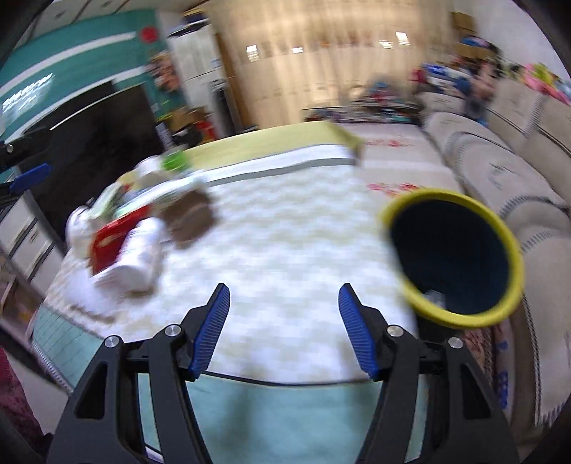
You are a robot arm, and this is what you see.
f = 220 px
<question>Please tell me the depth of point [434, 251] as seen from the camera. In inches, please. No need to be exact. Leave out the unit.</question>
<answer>13</answer>
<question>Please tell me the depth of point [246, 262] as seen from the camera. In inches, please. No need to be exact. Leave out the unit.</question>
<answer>8</answer>
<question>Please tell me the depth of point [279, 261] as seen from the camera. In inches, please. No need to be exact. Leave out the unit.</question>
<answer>8</answer>
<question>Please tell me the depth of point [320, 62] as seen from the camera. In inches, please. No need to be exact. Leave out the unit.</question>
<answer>81</answer>
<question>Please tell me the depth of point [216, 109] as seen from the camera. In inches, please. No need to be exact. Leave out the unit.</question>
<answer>86</answer>
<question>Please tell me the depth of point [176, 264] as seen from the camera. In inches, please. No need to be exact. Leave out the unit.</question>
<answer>9</answer>
